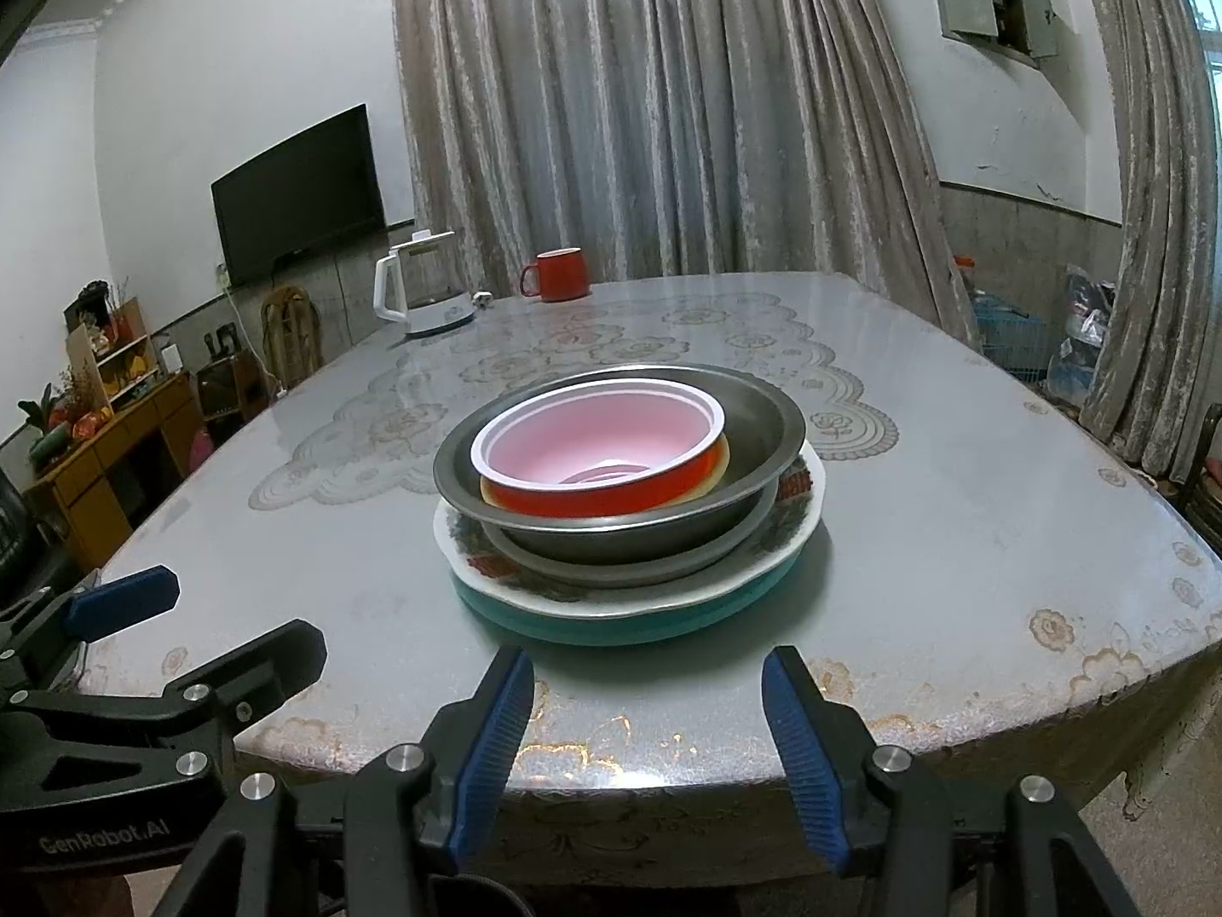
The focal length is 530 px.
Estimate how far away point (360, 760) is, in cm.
18.3
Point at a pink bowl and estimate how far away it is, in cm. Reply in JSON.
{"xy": [613, 430], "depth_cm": 28.6}
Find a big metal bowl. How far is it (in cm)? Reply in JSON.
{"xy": [764, 426], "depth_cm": 24.7}
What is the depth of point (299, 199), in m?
1.675
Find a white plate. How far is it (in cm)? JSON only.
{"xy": [792, 518], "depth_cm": 22.8}
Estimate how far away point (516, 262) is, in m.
1.893
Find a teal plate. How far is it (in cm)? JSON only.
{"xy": [674, 622], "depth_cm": 21.2}
